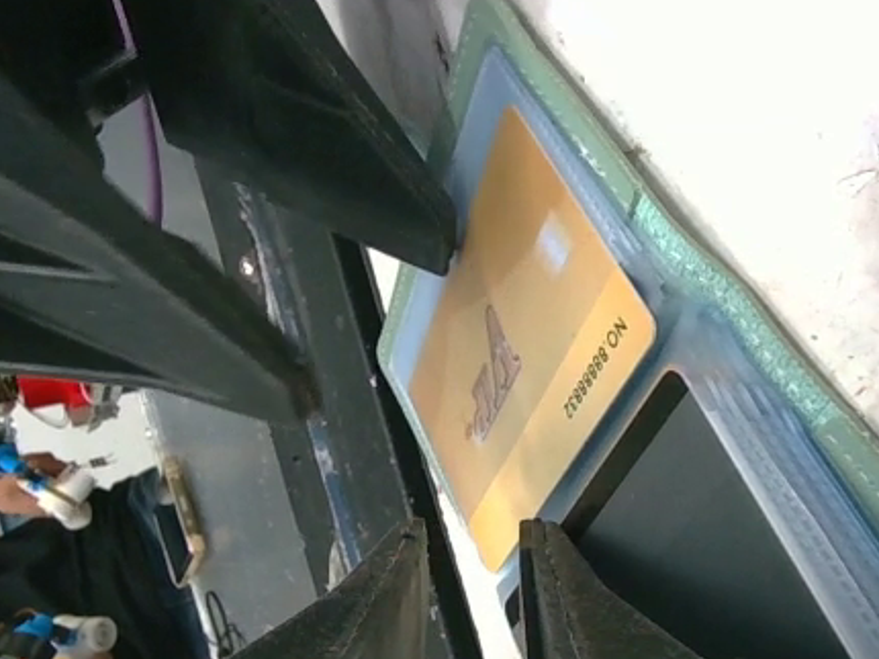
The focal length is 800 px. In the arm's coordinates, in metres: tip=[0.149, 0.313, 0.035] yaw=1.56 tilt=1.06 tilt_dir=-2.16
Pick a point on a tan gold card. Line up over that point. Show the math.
Tan gold card: at (540, 334)
Going straight down, the gripper lands at: (507, 529)
Error right in the image: about -0.001 m
Error up in the image: about 0.036 m
Image right, in the arm's axes = (cos(yaw), sin(yaw)) = (cos(1.56), sin(1.56)) = (0.011, 1.000)
Image up, in the arm's axes = (-sin(yaw), cos(yaw)) = (-1.000, 0.011)
Move = error right * image right + error up * image up = -0.001 * (0.011, 1.000) + 0.036 * (-1.000, 0.011) = (-0.036, -0.001) m
New position = tip + move = (0.149, 0.313) + (-0.036, -0.001) = (0.113, 0.312) m
Distance to move = sqrt((-0.036)^2 + (-0.001)^2) = 0.036 m
Lined up already (within 0.02 m)? 0.036 >= 0.02, so no
